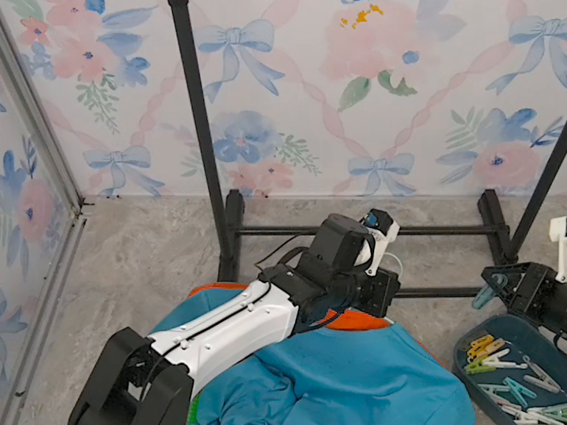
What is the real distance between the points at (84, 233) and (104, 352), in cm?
77.0
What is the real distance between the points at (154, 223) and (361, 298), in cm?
60.4
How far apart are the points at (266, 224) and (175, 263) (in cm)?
21.2
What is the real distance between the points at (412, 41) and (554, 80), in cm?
29.0
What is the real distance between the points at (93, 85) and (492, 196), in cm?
85.4
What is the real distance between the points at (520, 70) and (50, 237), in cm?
101.7
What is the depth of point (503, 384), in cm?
95.1
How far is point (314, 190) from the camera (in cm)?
124.8
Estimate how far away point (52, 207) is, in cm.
119.6
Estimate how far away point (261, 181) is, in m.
1.242
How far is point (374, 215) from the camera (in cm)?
78.4
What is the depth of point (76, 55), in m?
0.999
